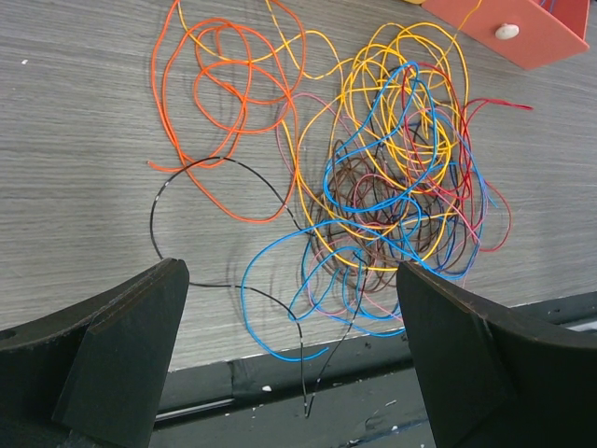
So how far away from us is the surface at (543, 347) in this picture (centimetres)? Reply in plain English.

Close to 6.4 centimetres.

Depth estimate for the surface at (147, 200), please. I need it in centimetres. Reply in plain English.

Approximately 26.4 centimetres.

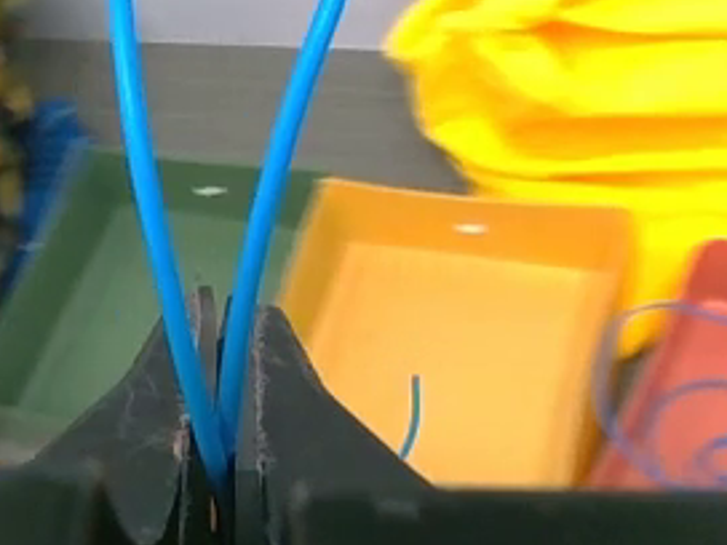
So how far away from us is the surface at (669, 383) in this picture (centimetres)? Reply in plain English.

Close to 58.8 centimetres.

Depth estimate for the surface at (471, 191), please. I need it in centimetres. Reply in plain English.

Approximately 69.6 centimetres.

